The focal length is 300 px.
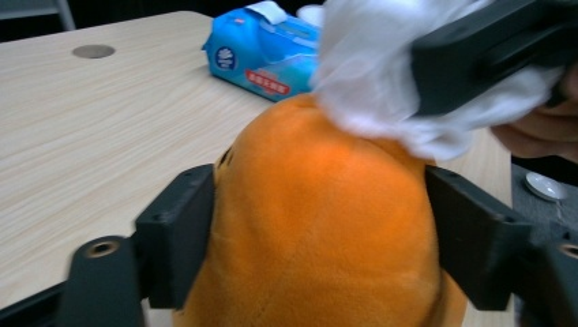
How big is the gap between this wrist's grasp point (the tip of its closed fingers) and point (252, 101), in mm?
253

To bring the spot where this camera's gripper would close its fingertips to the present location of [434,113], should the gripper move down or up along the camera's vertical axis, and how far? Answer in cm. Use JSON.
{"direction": "up", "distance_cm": 2.2}

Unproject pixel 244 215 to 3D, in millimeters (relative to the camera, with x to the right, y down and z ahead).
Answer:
(-12, 14, 82)

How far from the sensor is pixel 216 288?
0.081 m

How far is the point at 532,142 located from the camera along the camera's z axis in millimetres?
154

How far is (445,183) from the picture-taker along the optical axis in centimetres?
8.3

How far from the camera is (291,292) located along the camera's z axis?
7.1cm

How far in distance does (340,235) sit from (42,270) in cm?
18.9

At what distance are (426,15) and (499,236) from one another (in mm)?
55

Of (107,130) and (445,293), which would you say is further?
(107,130)

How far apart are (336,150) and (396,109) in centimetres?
2.3

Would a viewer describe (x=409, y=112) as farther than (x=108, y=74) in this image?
No

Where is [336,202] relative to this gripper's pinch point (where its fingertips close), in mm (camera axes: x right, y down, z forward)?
(2, 2, -38)

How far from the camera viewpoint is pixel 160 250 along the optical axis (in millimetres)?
67

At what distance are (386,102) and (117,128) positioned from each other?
0.270 meters

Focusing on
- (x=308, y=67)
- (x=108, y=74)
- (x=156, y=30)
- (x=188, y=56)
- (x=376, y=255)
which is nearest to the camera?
(x=376, y=255)

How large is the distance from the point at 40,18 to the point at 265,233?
6.998 feet

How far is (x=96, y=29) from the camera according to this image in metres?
0.447

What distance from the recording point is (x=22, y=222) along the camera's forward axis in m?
0.192

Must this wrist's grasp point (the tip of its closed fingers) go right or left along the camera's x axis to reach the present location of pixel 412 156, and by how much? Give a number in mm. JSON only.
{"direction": "right", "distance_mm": 27}

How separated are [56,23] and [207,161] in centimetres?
194.6

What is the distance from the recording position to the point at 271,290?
7.3cm

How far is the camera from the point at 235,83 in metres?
0.363

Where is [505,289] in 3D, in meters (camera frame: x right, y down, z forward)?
(0.052, 0.030, 0.070)

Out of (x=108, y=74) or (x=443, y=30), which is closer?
(x=443, y=30)

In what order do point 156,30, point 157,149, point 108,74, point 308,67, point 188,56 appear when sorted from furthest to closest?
point 156,30
point 188,56
point 108,74
point 308,67
point 157,149

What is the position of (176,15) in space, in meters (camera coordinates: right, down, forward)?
(-0.208, -0.274, 0.544)
